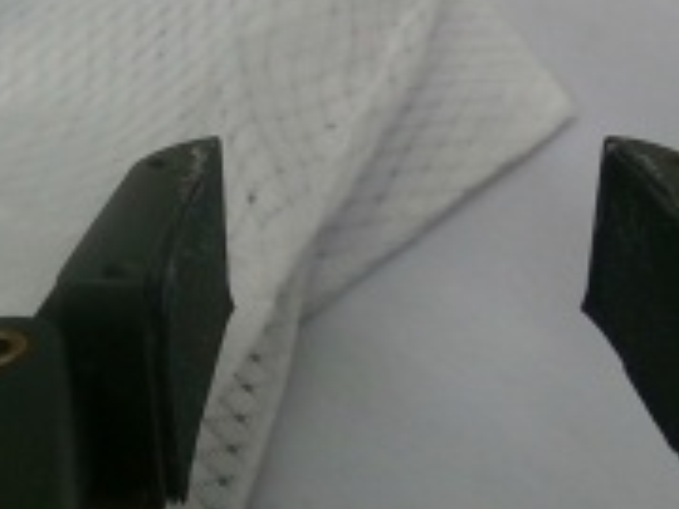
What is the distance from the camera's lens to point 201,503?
0.631ft

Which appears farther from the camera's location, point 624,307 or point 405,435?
point 405,435

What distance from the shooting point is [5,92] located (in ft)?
0.810

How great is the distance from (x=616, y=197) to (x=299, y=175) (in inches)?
4.99

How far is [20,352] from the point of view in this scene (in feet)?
0.236

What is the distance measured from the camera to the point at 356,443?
19.3 centimetres

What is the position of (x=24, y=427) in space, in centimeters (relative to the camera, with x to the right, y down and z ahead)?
(-2.4, 1.3, 6.4)

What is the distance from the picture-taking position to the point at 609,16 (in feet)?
0.723

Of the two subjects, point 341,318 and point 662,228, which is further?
point 341,318

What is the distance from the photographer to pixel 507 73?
22.0 centimetres

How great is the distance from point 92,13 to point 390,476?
0.165 m

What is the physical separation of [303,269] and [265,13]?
82 millimetres

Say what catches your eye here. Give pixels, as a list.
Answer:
- mesh bag (133, 65)

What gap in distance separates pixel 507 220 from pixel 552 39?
5.6cm

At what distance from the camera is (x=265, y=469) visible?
195 mm

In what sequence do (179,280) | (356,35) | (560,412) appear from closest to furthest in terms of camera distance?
(179,280), (560,412), (356,35)

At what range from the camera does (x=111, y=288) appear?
0.240ft

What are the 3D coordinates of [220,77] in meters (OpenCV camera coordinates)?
(-0.034, -0.051, 0.234)
